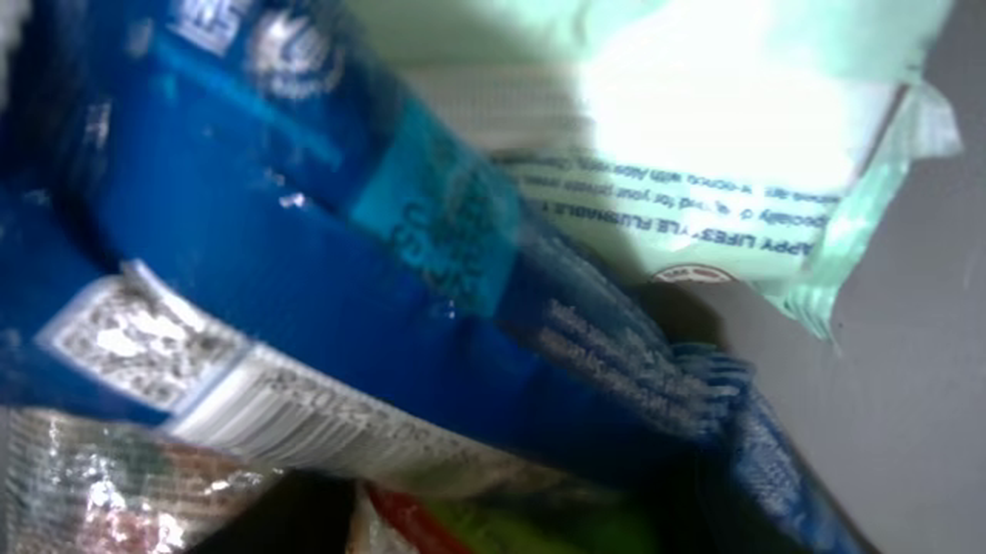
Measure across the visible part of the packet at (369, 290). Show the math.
True size ≈ 5.2 cm
Edges: (334, 472), (408, 93)
Size in pixels = sqrt((408 - 334)^2 + (472 - 93)^2) = 386 px
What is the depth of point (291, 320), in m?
0.055
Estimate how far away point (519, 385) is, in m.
0.067
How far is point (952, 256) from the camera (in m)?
0.101
